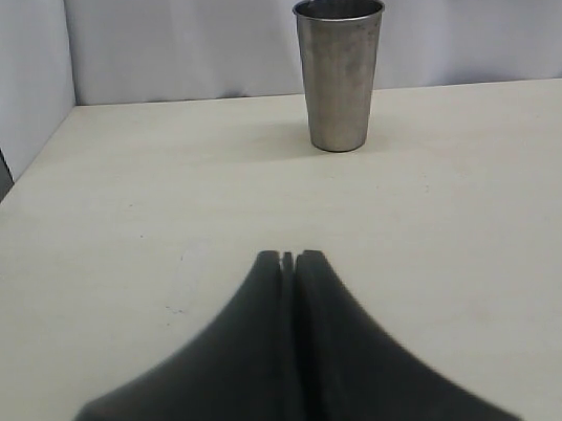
Need the closer of the spot at 33,394 and the spot at 388,10 to the camera.
Answer: the spot at 33,394
So how far away from us is the spot at 411,28 in this picture in centimeters?
Answer: ~63.8cm
How far does the spot at 114,374 lie from the point of view of this shot in centimeters?
Answer: ~33.5cm
Report the depth value at the spot at 213,14. Answer in centimeters.
Answer: ~62.2cm
For the log: distance between the spot at 114,374 and the spot at 213,14 in centimeters?
Answer: ~44.7cm
